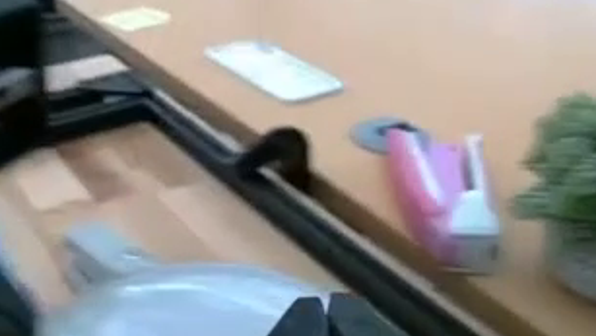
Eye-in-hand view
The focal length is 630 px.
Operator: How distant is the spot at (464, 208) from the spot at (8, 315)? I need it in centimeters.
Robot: 36.3
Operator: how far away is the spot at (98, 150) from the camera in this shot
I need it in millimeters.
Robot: 550
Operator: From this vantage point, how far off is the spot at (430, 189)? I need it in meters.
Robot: 0.467
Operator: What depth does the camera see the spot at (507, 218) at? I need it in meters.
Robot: 0.490
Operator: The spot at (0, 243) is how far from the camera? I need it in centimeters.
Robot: 43.2
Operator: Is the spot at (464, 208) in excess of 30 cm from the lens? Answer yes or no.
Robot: Yes
